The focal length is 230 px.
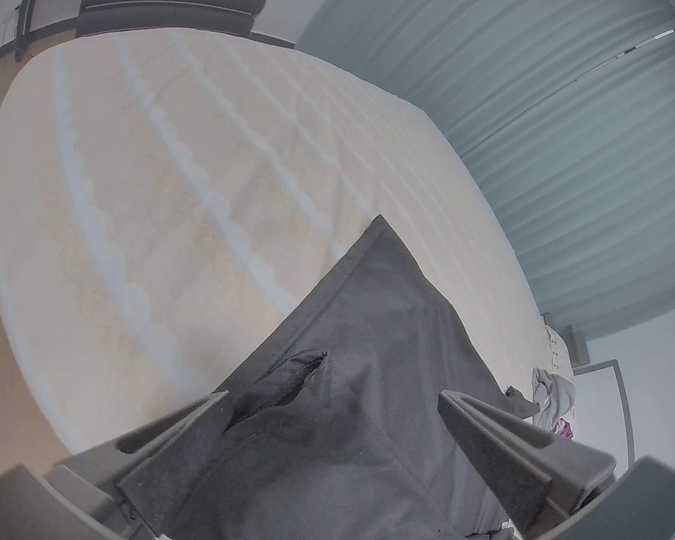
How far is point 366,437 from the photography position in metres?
0.128

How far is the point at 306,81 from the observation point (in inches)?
12.95

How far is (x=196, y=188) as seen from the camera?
0.142 metres

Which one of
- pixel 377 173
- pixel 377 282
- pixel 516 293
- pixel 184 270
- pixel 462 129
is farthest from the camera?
pixel 462 129

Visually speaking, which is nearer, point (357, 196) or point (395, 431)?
point (395, 431)

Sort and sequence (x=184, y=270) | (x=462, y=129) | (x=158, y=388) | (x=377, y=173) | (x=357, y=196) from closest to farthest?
(x=158, y=388) < (x=184, y=270) < (x=357, y=196) < (x=377, y=173) < (x=462, y=129)

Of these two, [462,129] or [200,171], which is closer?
[200,171]

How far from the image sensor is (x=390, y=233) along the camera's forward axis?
244mm

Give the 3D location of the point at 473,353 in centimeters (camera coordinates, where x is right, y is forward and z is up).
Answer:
(19.3, 27.7, -11.5)

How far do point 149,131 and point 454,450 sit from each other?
425 millimetres

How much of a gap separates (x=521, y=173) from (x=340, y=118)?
4.627 feet

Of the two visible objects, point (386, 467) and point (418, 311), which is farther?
point (418, 311)

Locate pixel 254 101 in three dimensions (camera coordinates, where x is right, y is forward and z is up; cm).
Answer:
(-9.5, 22.2, 19.8)

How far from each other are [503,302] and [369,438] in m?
0.570

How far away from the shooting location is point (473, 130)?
3.799ft

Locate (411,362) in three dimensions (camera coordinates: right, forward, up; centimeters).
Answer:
(7.0, 19.7, -8.7)

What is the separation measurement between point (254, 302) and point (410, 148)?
520 millimetres

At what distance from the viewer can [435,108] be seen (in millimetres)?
1223

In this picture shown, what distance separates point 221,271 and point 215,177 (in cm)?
7.7

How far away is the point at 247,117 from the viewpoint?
20.3 cm

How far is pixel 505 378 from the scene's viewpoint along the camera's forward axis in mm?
357

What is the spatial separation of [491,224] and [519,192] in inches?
27.53

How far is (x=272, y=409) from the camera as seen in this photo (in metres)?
0.105
